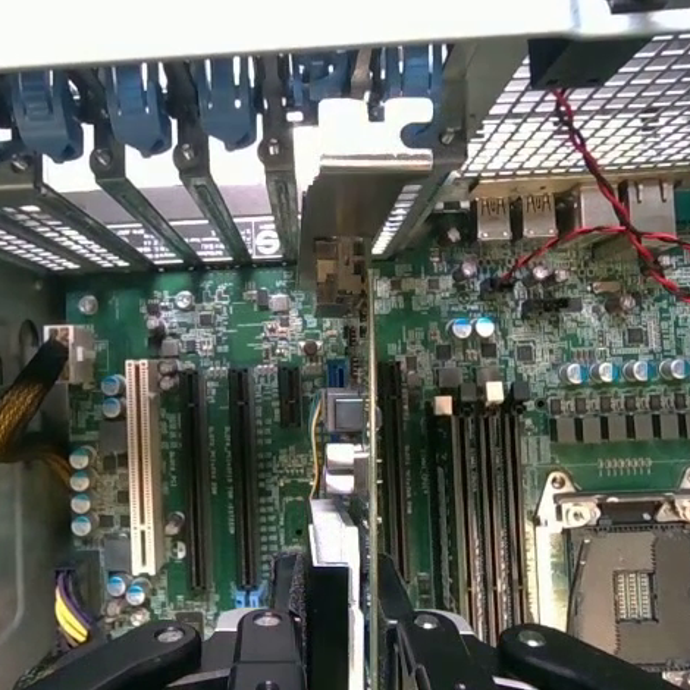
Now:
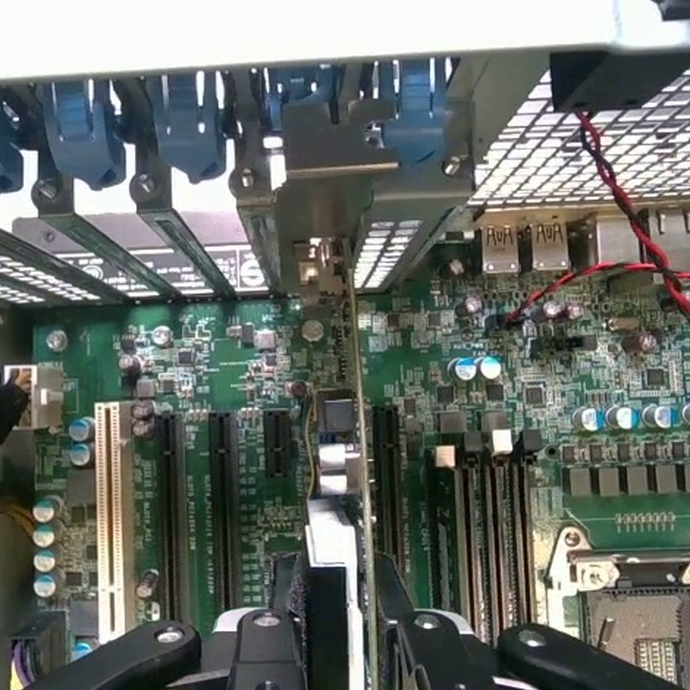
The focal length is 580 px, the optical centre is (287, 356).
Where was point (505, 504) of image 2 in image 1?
[498, 451]
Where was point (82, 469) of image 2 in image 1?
[114, 420]
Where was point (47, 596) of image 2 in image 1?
[83, 536]
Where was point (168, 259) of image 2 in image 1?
[191, 229]
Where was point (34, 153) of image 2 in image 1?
[91, 126]
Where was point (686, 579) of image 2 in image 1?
[660, 517]
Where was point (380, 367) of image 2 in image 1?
[384, 328]
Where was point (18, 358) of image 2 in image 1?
[54, 320]
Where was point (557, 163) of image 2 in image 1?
[542, 136]
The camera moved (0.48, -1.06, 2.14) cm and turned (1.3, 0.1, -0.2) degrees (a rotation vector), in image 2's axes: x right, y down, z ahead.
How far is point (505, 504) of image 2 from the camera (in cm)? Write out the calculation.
Same point in image 1: (498, 451)
Lens distortion: small
Without the rotation = (498, 451) rotated by (-1.3, -0.1, 0.2) degrees = (497, 465)
Disparity in y = 465 - 504 = -39 px
Pixels from centre = 465 - 356 = 109 px
Depth = (focal length · move down - pixels from centre · move ahead) / disparity = (580 · (-1.06) - 109 · 2.14) / (-39) = (-614.8 - 233.26) / (-39) = -848.06 / (-39) = 21.7 cm
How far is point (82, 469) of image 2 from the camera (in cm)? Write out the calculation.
Same point in image 1: (114, 420)
Lens distortion: small
Without the rotation = (114, 420) rotated by (-1.3, -0.1, 0.2) degrees = (112, 433)
Disparity in y = 433 - 469 = -36 px
Pixels from centre = 433 - 356 = 77 px
Depth = (focal length · move down - pixels from centre · move ahead) / disparity = (580 · (-1.06) - 77 · 2.14) / (-36) = (-614.8 - 164.78) / (-36) = -779.58 / (-36) = 21.7 cm
